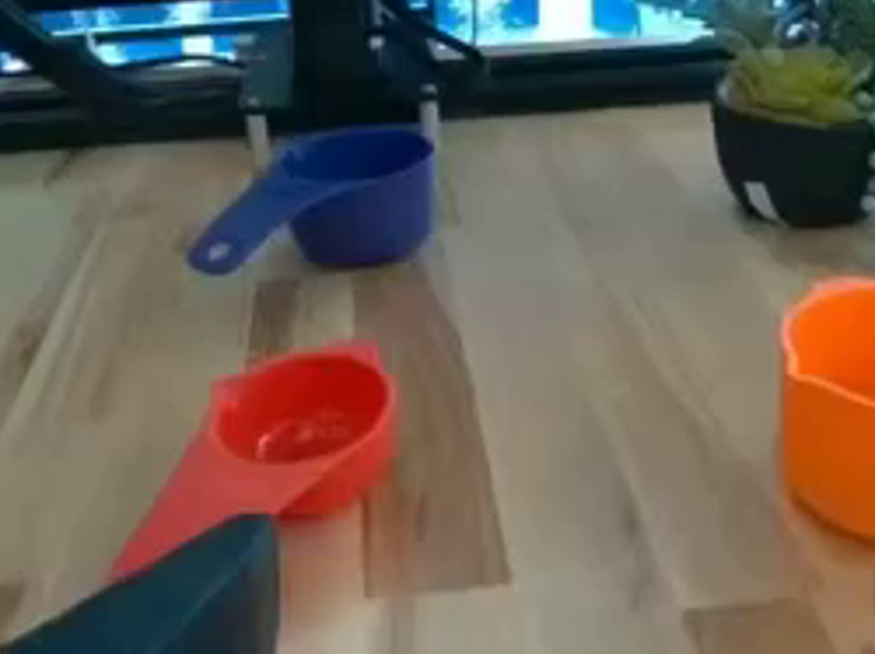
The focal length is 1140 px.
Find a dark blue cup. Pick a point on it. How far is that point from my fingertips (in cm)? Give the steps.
Where the fingertips would meet: pixel (593, 558), depth ≈ 10.9 cm
Dark blue cup: pixel (341, 187), depth ≈ 50.2 cm
Ahead = object depth − fingertip depth = 50.2 − 10.9 = 39.3 cm
Right of the fingertips ≈ -7.3 cm
Down from the fingertips ≈ -9.7 cm
Distance = √(ahead² + right² + down²) = √(39.3² + (-7.3)² + (-9.7)²) = 41.1 cm
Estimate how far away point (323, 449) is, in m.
0.38
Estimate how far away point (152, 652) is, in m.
0.08
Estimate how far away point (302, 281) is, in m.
0.53
